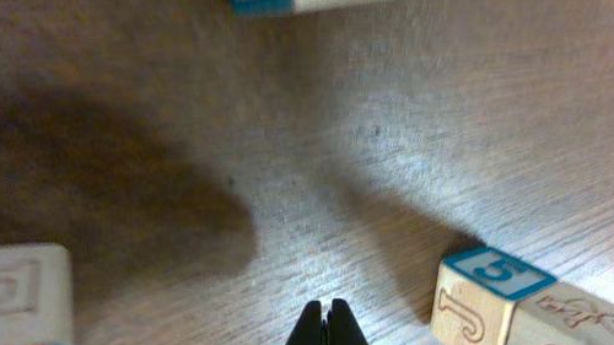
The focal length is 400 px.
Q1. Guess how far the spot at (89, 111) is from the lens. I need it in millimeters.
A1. about 77 mm

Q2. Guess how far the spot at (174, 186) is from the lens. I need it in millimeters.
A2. about 89 mm

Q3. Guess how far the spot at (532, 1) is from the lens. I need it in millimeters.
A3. about 126 mm

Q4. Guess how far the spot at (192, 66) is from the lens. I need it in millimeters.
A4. about 83 mm

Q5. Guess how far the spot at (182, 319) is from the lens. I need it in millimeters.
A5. about 99 mm

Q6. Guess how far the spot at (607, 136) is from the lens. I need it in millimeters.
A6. about 178 mm

